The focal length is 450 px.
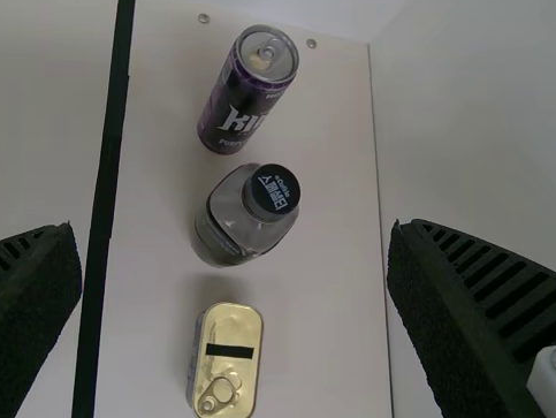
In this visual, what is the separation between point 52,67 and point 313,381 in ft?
1.368

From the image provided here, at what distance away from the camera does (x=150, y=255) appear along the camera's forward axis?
0.437m

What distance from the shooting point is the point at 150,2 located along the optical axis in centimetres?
51.2

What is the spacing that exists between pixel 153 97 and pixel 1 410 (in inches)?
17.43

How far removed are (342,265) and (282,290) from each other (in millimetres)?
78

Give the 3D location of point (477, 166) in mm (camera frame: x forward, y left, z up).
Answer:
(415, -181, 39)

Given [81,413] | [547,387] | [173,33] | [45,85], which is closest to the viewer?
[547,387]

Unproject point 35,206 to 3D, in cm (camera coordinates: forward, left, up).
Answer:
(41.2, 22.5, 0.2)

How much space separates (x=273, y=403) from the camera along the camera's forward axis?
1.451 feet

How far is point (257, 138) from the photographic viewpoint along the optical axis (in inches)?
20.22

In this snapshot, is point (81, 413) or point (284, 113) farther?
point (284, 113)

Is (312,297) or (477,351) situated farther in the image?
(312,297)

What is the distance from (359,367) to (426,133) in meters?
0.260

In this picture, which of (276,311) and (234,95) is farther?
(276,311)

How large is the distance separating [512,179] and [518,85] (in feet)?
0.258

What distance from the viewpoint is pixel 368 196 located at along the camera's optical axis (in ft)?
1.796

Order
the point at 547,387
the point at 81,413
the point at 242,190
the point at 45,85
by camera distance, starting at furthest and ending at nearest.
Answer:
1. the point at 45,85
2. the point at 81,413
3. the point at 242,190
4. the point at 547,387

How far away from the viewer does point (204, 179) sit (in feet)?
1.569

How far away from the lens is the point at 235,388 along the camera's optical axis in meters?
0.389

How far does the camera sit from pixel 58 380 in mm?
382

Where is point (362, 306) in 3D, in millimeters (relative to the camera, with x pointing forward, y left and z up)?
(505, -93, -108)

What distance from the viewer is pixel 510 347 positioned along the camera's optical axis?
0.236 ft

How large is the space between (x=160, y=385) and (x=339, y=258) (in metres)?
0.228
